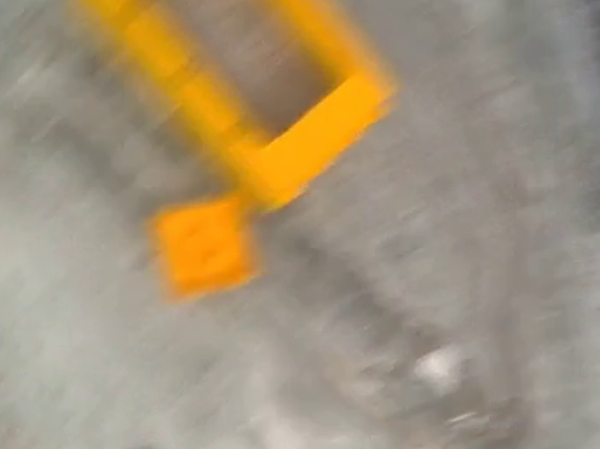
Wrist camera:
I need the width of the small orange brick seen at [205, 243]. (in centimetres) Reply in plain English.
The physical width of the small orange brick seen at [205, 243] comes out to 3.4 centimetres.

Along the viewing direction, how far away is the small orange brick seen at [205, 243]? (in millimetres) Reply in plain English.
The distance between the lens and the small orange brick seen at [205, 243] is 247 millimetres.

